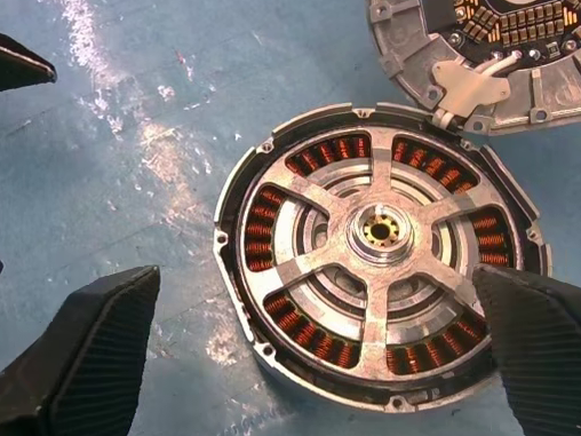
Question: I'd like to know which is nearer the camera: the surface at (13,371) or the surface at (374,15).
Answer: The surface at (13,371)

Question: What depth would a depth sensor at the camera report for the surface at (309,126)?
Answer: Around 14.9 cm

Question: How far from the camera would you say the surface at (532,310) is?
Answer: Around 8.1 cm

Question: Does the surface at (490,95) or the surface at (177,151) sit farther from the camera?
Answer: The surface at (177,151)

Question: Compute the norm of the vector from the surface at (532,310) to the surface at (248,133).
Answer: Around 13.1 cm

